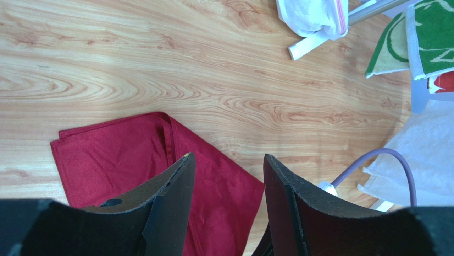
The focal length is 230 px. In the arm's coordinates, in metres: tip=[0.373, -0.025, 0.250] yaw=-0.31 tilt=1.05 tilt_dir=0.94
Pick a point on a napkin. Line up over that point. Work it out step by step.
Napkin: at (117, 154)
Where the gripper would land: (156, 154)
Error right in the picture ≈ -0.056 m
Error up in the picture ≈ 0.000 m
Picture right, in the arm's axes = (cos(yaw), sin(yaw)) = (cos(-0.31), sin(-0.31)) = (0.952, -0.305)
Picture up, in the arm's axes = (-sin(yaw), cos(yaw)) = (0.305, 0.952)
Move = error right * picture right + error up * picture up = -0.056 * (0.952, -0.305) + 0.000 * (0.305, 0.952) = (-0.053, 0.017) m
Goal = tip + move = (0.373, -0.025) + (-0.053, 0.017) = (0.320, -0.008) m
Length of the move = sqrt((-0.053)^2 + 0.017^2) = 0.056 m
Lined up before the move (within 0.02 m)? 0.056 >= 0.02, so no
